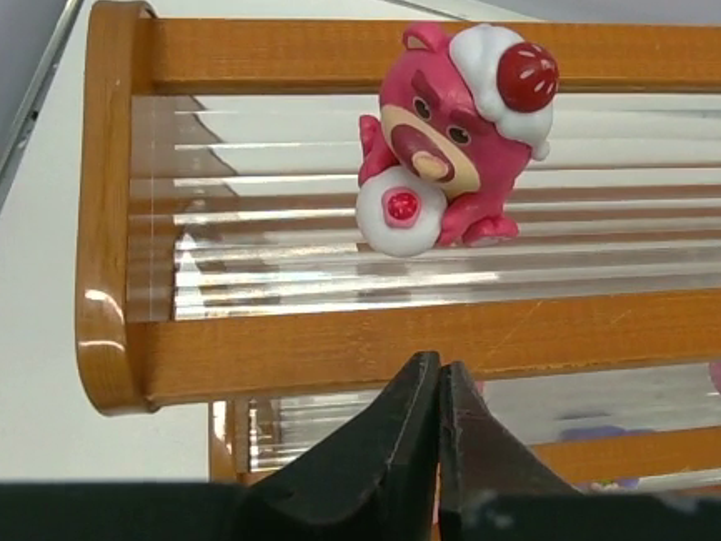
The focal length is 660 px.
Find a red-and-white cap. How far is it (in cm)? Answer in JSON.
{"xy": [510, 74], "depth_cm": 12.6}
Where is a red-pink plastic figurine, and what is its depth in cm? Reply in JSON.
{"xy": [467, 99], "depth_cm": 13.0}
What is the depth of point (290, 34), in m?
0.182
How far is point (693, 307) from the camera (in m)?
0.182
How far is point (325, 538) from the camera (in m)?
0.042
